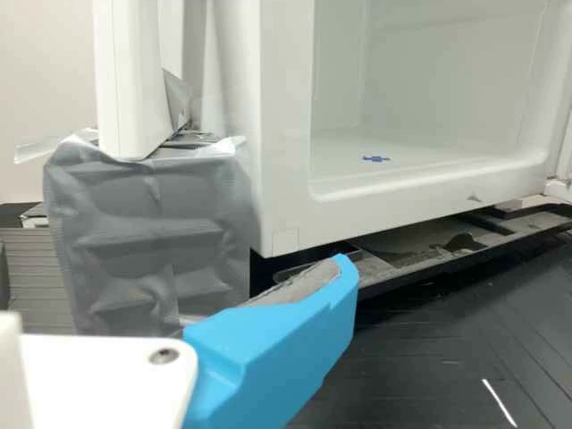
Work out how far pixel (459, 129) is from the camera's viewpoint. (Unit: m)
Looks like 0.446 metres.
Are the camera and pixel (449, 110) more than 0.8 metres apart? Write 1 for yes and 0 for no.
0
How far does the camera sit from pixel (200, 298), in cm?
Around 21.2 centimetres.
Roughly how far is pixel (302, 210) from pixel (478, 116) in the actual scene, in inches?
Roughly 11.4 inches.
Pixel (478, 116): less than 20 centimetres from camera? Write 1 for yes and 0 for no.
0
